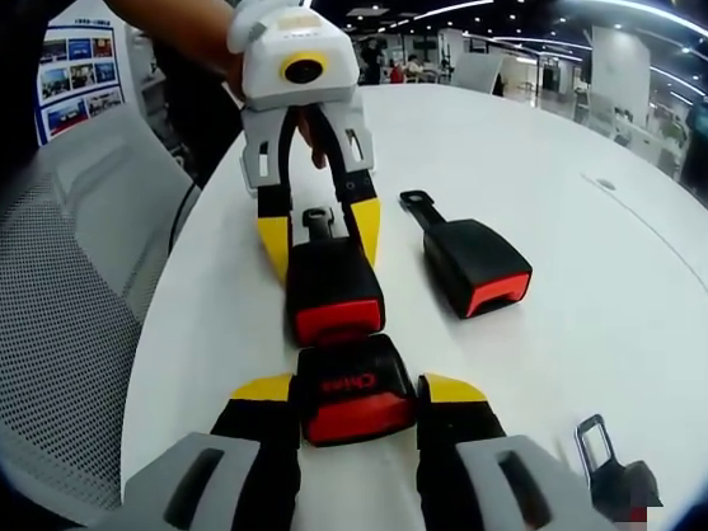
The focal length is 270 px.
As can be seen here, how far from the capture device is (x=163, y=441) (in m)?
0.104

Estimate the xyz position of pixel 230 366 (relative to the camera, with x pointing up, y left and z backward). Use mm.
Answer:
(-64, 77, -148)

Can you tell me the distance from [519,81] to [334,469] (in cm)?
638.6

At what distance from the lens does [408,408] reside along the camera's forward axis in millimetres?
99

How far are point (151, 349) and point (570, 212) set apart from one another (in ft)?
1.487

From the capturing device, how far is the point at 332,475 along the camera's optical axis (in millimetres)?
99

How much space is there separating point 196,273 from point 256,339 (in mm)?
109

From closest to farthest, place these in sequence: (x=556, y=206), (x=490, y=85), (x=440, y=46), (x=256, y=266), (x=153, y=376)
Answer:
(x=153, y=376)
(x=256, y=266)
(x=556, y=206)
(x=490, y=85)
(x=440, y=46)

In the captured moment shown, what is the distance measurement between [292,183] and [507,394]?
1.115 feet

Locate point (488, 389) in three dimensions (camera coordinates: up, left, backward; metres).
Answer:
(-0.068, -0.075, -0.124)

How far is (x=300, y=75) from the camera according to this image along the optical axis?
0.120 meters

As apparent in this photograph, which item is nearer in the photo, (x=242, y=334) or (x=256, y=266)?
(x=242, y=334)

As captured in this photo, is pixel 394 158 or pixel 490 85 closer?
pixel 394 158

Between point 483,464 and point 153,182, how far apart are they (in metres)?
0.410

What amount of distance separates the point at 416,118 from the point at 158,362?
0.708 metres

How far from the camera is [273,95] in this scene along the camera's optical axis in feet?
0.425

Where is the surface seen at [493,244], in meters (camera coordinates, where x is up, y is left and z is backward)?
(0.014, -0.096, -0.167)

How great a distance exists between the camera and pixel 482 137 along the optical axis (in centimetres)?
46.2

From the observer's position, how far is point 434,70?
3.766m

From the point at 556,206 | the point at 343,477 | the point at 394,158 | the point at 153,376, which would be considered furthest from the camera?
the point at 394,158

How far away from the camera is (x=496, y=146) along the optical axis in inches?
16.75

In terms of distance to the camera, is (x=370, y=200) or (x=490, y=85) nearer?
(x=370, y=200)

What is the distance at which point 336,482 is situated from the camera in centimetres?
9.6
